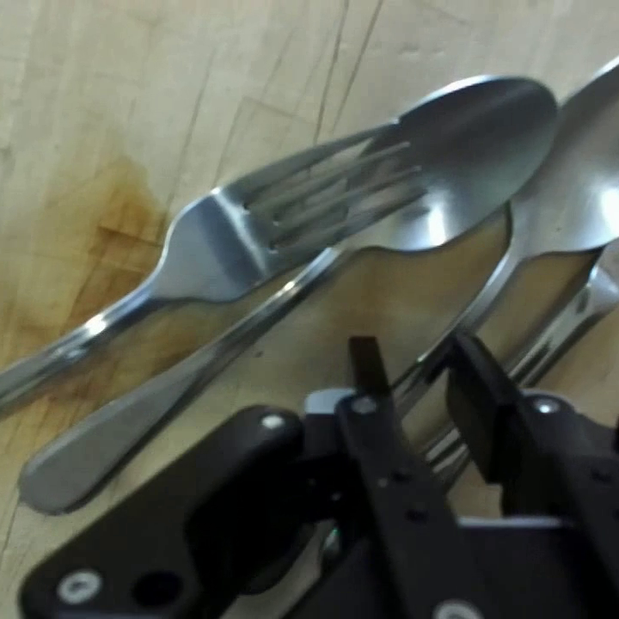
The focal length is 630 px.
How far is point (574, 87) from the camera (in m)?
0.164
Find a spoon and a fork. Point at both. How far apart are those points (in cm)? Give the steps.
Spoon: at (477, 151), depth: about 15.8 cm
Fork: at (267, 220), depth: about 15.4 cm
Difference across the image: about 5.5 cm
Depth difference = 15.8 - 15.4 = 0.4 cm
Straight-line distance = sqrt(difference across the image^2 + depth difference^2) = sqrt(5.5^2 + 0.4^2) = 5.5 cm
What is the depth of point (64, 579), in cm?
8.2
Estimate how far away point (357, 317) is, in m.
0.174
